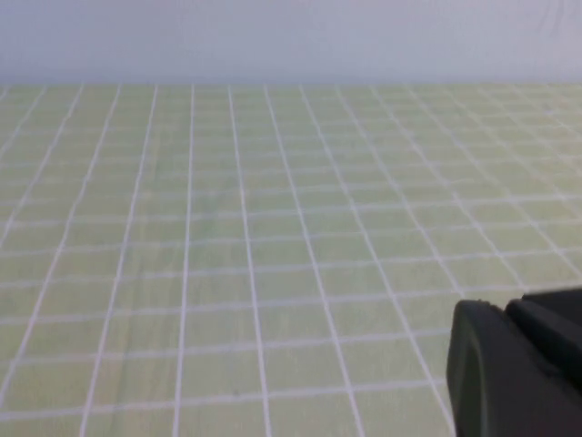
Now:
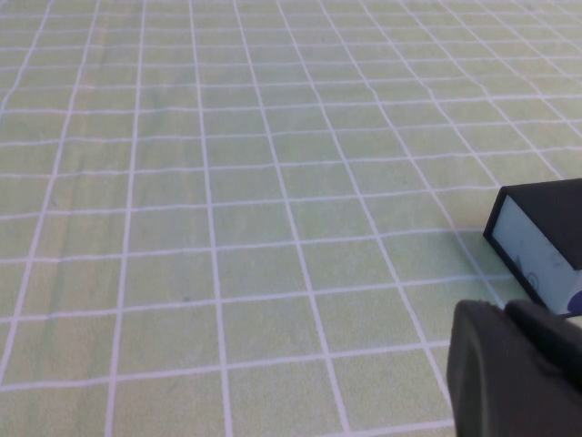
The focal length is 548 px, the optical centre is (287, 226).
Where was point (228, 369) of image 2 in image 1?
out of view
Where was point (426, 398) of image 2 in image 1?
out of view
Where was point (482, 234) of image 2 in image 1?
hidden
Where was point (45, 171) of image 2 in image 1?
[109, 274]
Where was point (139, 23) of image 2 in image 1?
[189, 134]
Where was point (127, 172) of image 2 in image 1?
[181, 274]
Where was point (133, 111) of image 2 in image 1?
[185, 217]
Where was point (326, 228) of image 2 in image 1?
[362, 325]
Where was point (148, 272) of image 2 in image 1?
[202, 369]
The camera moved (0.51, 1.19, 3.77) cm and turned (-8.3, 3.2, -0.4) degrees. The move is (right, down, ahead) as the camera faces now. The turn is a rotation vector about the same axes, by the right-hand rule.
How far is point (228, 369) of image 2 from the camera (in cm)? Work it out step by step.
Same point in image 1: out of view, so can't triangulate
Estimated depth ≈ 25.2 cm
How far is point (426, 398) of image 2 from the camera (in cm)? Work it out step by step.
Same point in image 1: out of view, so can't triangulate
Estimated depth ≈ 24.5 cm
